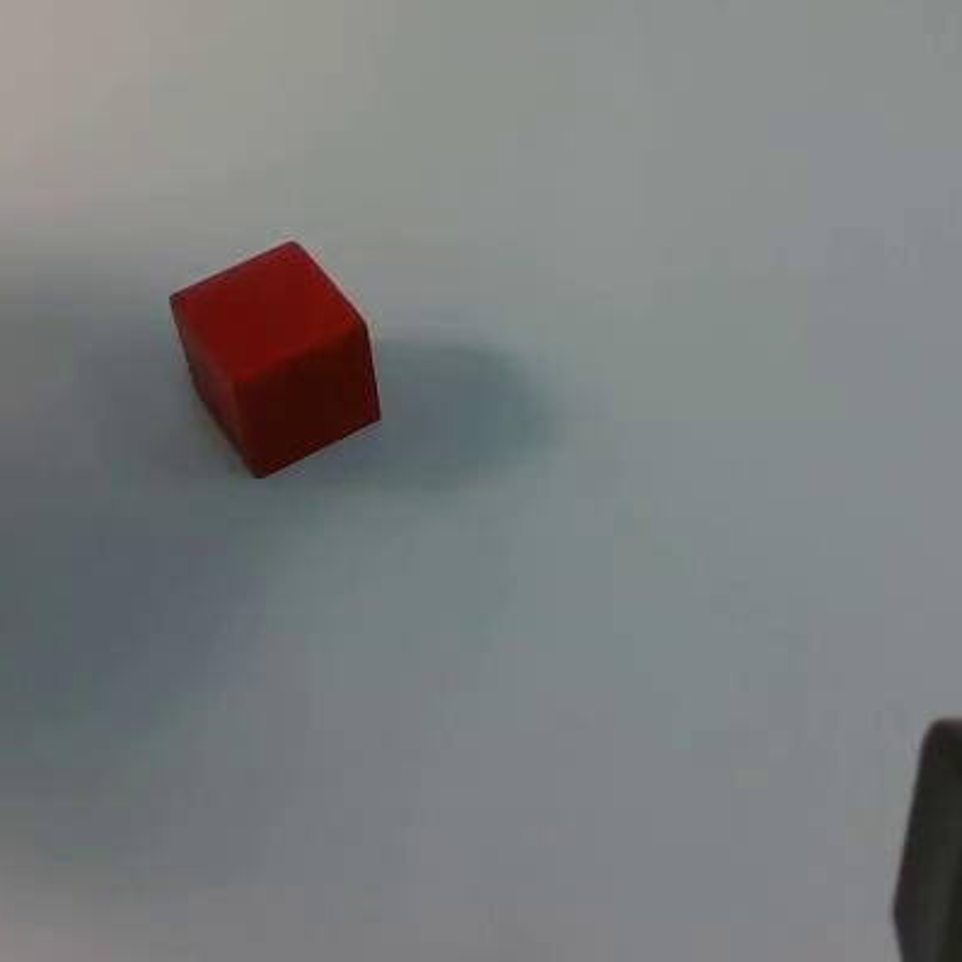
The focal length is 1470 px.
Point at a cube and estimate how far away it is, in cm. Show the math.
Location: (279, 354)
Opposite edges: (237, 268), (325, 445)
Span in pixels = sqrt((325 - 237)^2 + (445 - 268)^2) = 198 px
Real span ≈ 6.7 cm
Distance from the camera = focal length * real span / span in pixels = 1470 * 6.7 / 198 = 49.7 cm
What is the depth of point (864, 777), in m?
0.42
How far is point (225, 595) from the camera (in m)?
0.47
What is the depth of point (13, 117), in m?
0.65
